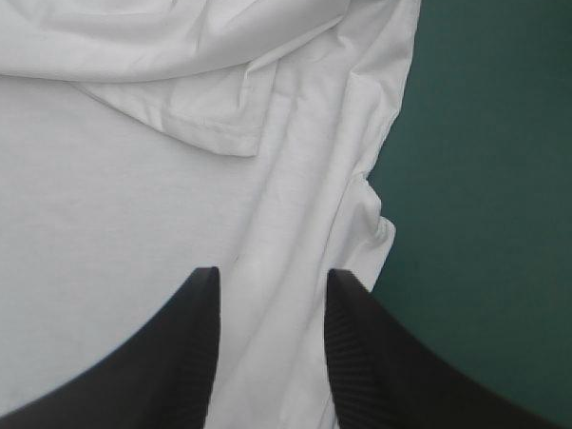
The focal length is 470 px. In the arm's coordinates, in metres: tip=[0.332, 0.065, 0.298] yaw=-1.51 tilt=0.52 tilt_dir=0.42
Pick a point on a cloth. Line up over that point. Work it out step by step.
Cloth: pixel (266, 84)
Where the gripper would land: (325, 262)
Gap right in the picture ~ -0.043 m
Gap up in the picture ~ 0.127 m
Picture right, in the arm's axes = (cos(yaw), sin(yaw)) = (cos(-1.51), sin(-1.51)) = (0.061, -0.998)
Picture up, in the arm's axes = (-sin(yaw), cos(yaw)) = (0.998, 0.061)
Move = gap right * picture right + gap up * picture up = -0.043 * (0.061, -0.998) + 0.127 * (0.998, 0.061) = (0.124, 0.051) m
Target = tip + move = (0.332, 0.065) + (0.124, 0.051) = (0.456, 0.116) m
Distance to move = sqrt(0.124**2 + 0.051**2) = 0.134 m
Lined up before the move (within 0.02 m)? 0.134 >= 0.02, so no
